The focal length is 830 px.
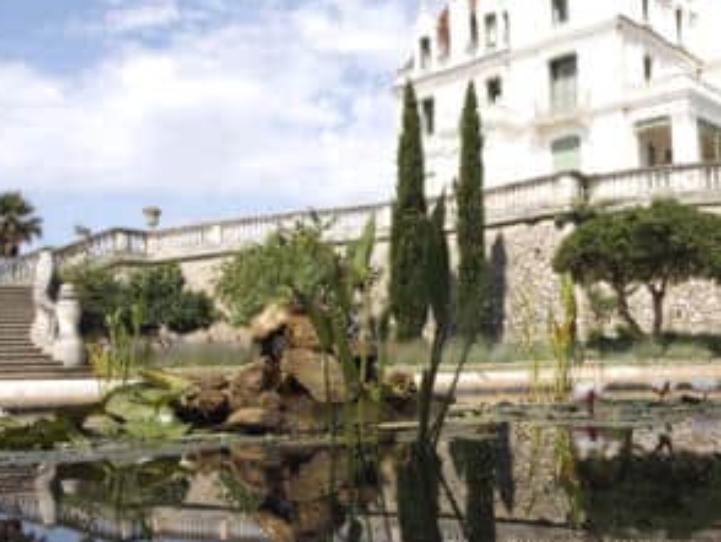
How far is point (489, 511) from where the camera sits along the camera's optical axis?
121 inches

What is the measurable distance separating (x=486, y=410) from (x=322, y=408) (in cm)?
203

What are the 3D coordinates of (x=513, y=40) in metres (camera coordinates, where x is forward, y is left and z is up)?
(29.12, -5.44, 8.04)

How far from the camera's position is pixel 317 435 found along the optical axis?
6474mm

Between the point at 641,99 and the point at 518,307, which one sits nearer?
the point at 518,307

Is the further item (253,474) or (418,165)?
(418,165)

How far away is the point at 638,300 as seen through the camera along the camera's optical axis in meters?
18.8

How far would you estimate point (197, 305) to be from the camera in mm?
24023

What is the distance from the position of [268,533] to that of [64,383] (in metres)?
12.9

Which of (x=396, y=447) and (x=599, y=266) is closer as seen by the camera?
(x=396, y=447)

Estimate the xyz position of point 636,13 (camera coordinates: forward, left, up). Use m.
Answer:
(26.87, -9.09, 8.43)

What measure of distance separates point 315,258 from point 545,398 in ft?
30.2

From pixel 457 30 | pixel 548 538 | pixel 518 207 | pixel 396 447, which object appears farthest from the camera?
pixel 457 30

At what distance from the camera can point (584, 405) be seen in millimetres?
8034

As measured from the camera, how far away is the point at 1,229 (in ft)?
137

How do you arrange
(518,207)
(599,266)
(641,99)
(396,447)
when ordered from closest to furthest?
(396,447)
(599,266)
(518,207)
(641,99)

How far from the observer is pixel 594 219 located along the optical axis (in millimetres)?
17982

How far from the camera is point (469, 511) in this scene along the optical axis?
10.1 ft

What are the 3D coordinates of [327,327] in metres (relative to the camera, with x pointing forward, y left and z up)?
(4.04, 0.15, -0.28)

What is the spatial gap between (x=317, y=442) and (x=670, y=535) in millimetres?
3712

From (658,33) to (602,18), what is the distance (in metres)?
2.80

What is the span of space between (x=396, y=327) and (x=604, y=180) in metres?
6.13

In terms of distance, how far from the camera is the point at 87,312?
804 inches
